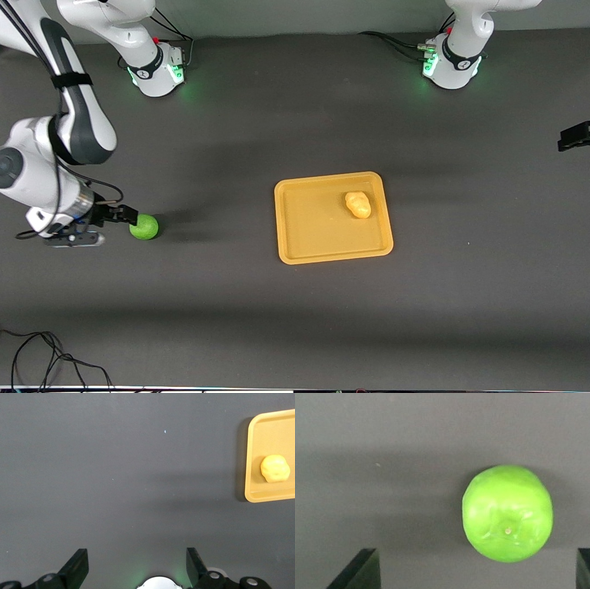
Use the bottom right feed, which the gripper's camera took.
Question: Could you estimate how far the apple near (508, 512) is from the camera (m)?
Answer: I'd say 0.256m.

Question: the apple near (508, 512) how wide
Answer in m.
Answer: Maybe 0.073m.

